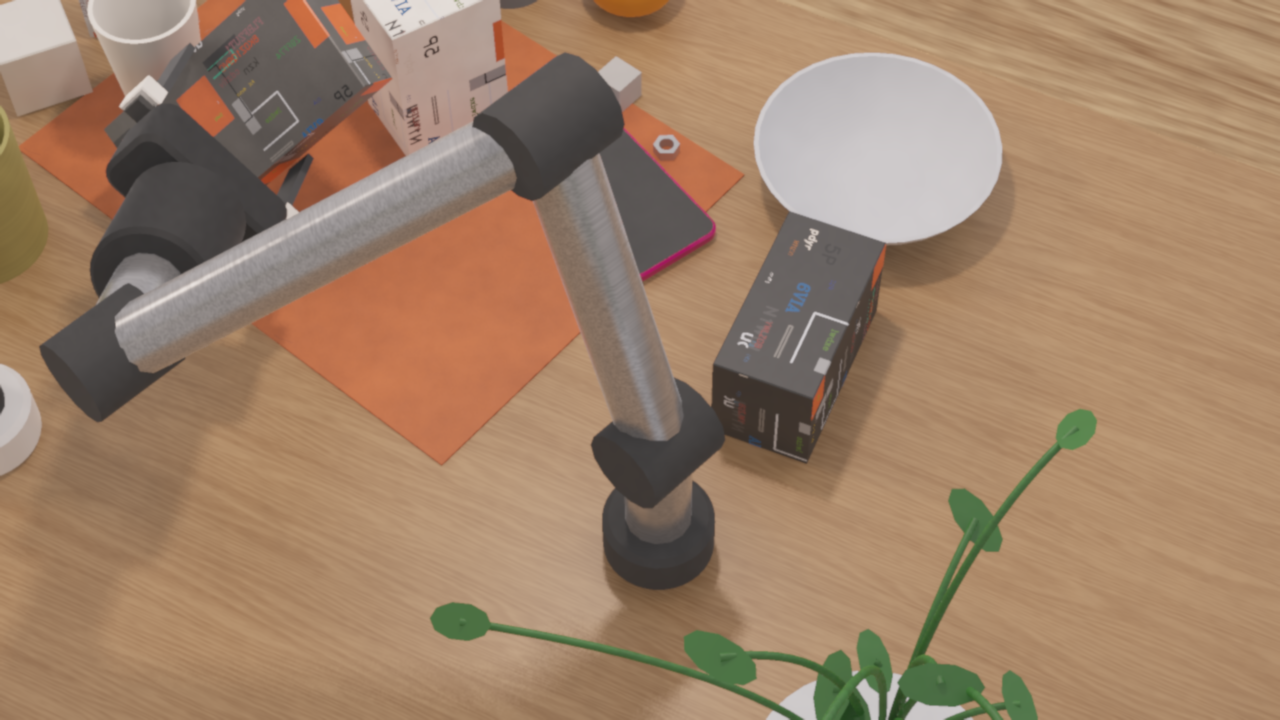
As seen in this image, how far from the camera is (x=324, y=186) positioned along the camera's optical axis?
1480 millimetres

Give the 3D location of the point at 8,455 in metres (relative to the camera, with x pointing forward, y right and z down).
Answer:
(1.338, -0.394, 0.060)

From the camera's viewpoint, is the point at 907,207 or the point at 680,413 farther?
the point at 907,207

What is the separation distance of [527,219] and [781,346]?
23.9 centimetres

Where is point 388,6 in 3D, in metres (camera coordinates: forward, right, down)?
(1.404, -0.164, -0.231)

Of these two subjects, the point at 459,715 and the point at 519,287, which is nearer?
the point at 459,715

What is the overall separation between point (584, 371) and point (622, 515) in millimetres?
137

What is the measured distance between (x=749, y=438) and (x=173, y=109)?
407 millimetres

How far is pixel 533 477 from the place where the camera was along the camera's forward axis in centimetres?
134.8

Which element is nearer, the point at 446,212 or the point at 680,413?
the point at 446,212

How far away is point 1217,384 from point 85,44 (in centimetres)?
83.2

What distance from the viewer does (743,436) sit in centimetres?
135.5

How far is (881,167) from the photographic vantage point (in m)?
1.481

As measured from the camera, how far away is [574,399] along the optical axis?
1.380m

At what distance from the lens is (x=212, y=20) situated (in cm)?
156.9

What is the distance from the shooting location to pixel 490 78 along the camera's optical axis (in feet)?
4.821

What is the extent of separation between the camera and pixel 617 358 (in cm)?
115.3

